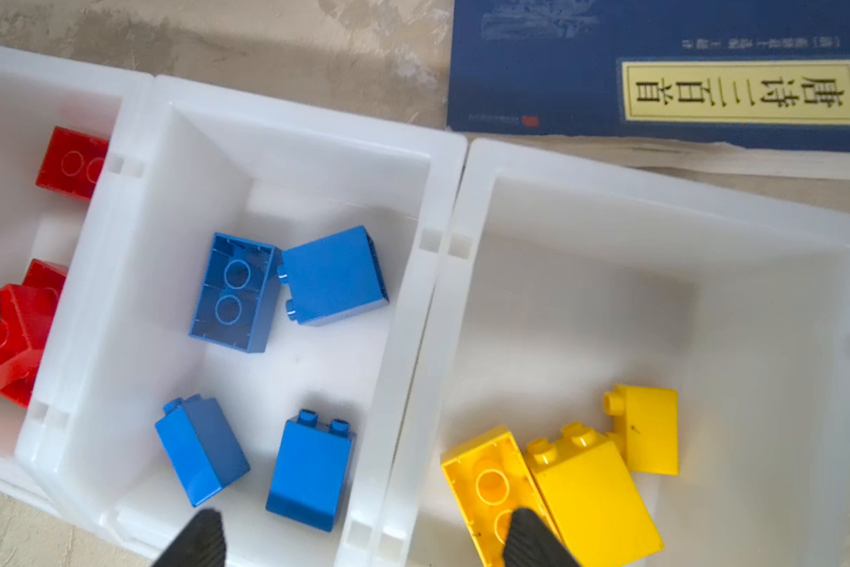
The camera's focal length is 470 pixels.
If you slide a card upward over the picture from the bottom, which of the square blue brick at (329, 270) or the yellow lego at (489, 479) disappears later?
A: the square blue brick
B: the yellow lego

A

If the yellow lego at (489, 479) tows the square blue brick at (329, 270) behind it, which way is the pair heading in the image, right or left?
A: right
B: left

A

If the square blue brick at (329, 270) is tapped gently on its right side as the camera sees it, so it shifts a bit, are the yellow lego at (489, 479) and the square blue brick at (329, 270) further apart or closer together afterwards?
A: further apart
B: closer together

A

